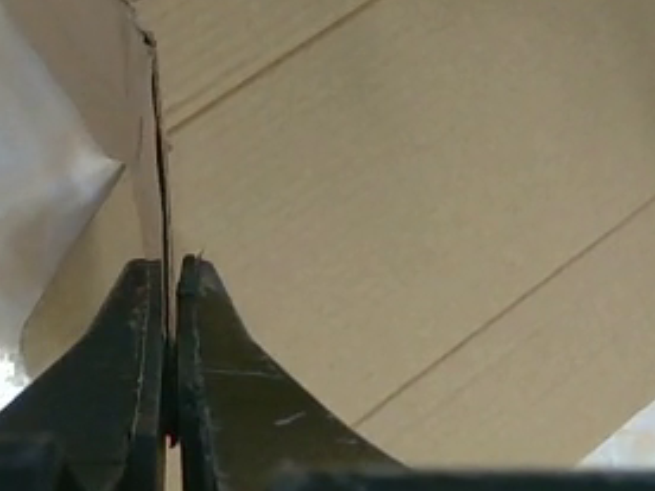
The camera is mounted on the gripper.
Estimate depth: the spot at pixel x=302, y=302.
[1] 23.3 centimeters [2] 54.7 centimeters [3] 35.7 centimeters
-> 1
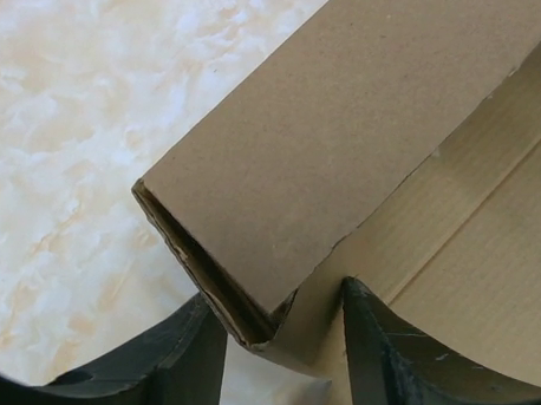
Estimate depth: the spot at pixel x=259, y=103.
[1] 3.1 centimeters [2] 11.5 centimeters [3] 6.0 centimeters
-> 2
